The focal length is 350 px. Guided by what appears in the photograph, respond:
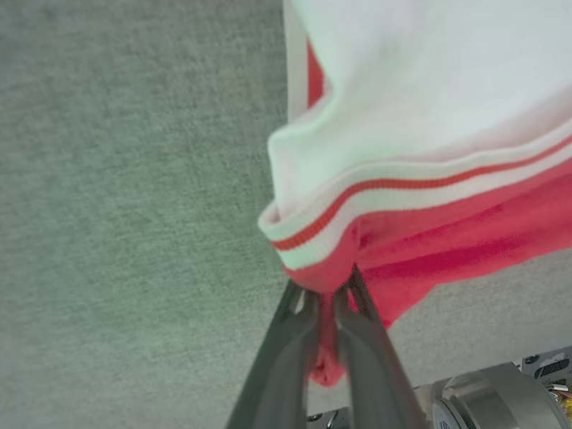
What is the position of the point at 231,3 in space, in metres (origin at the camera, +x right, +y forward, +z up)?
(-0.013, 0.083, 0.050)

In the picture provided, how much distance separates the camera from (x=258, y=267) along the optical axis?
0.406 feet

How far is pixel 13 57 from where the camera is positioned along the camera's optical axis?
9.0 centimetres

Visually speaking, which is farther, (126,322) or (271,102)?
(126,322)

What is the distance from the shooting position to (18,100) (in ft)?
0.311

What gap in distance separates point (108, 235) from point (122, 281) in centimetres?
1.9

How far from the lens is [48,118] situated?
0.097 meters

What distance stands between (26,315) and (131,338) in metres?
0.036

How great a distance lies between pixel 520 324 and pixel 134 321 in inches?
6.38

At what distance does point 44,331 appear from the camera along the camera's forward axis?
5.51 inches

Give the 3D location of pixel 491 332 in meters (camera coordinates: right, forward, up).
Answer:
(0.094, 0.150, -0.054)

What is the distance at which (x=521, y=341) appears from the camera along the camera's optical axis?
155 millimetres

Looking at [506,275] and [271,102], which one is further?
[506,275]

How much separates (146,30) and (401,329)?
137 millimetres

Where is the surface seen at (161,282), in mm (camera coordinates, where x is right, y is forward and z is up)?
(-42, 127, -23)

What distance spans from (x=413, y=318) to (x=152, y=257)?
0.103 m

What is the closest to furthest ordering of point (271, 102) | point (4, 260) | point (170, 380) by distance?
point (271, 102) < point (4, 260) < point (170, 380)

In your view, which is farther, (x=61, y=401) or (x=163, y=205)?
(x=61, y=401)

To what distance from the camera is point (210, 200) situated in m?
0.109

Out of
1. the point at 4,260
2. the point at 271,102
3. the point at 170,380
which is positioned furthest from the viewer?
the point at 170,380

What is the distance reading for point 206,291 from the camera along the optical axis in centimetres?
13.0

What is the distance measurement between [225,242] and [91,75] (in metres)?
0.058

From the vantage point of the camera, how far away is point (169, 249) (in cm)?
11.9
